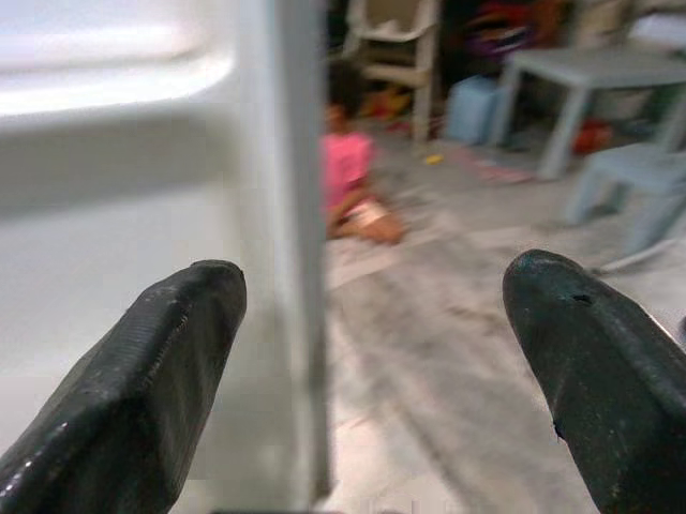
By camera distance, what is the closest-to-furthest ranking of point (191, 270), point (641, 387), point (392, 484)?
point (641, 387) < point (191, 270) < point (392, 484)

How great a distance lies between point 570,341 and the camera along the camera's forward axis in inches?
2.99

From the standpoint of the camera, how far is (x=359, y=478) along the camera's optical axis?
86.1 centimetres

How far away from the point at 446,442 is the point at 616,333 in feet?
3.084

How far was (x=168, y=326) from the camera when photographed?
0.219 ft

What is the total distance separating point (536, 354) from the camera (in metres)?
0.089

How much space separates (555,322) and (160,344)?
6.8cm

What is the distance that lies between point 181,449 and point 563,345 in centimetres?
6.7

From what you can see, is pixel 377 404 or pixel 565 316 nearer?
pixel 565 316

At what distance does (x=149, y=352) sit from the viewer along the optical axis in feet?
0.204

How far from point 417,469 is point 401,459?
0.036 meters

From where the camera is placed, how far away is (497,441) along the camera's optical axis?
2.994 feet

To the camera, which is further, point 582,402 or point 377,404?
point 377,404

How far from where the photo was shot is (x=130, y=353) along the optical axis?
0.061 meters

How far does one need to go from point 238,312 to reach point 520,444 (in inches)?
38.20

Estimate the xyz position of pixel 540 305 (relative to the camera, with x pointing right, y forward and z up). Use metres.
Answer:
(0.038, 0.086, -0.009)

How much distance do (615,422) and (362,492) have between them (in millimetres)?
890

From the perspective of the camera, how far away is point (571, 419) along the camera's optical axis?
7.6cm

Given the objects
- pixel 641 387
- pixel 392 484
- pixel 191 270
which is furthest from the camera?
pixel 392 484

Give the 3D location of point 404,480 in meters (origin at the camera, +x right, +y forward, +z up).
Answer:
(0.115, 0.858, -0.437)

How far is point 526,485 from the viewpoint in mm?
853

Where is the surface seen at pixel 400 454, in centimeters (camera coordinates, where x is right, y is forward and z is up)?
(11.1, 89.2, -40.2)
